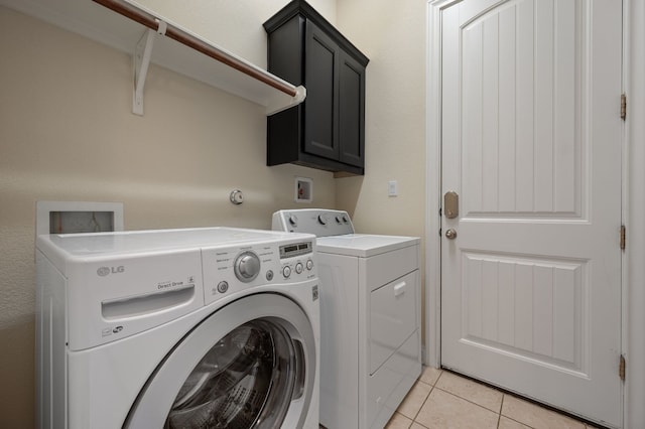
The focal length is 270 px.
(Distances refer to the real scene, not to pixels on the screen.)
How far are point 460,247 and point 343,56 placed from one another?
1.40 metres

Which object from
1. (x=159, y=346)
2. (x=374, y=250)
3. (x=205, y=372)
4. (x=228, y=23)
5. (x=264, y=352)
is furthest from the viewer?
(x=228, y=23)

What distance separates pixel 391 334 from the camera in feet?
4.01

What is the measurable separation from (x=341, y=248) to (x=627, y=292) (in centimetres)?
125

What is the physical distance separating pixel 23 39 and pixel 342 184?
1714 millimetres

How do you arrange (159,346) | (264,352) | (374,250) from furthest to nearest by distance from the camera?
(374,250)
(264,352)
(159,346)

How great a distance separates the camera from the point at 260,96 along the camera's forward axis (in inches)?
58.5

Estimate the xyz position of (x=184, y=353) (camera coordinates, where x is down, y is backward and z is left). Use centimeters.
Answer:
(29, -55, 28)

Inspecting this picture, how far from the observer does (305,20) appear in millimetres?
1426

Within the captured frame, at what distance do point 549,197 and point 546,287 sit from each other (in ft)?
1.47

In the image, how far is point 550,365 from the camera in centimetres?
133

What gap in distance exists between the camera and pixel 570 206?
1.26 meters

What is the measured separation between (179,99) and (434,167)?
143 centimetres

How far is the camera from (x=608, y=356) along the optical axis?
1191mm

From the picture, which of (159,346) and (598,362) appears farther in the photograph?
(598,362)

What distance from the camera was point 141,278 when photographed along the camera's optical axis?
1.65ft

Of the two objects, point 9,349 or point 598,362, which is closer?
point 9,349

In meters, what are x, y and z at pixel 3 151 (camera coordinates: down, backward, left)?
(-0.19, -0.82, 0.98)

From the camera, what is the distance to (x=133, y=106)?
3.53 feet

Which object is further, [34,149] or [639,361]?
[639,361]

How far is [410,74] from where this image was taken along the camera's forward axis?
176 centimetres

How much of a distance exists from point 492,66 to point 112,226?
1990mm

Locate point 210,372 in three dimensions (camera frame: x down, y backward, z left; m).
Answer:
(0.44, -0.74, 0.31)
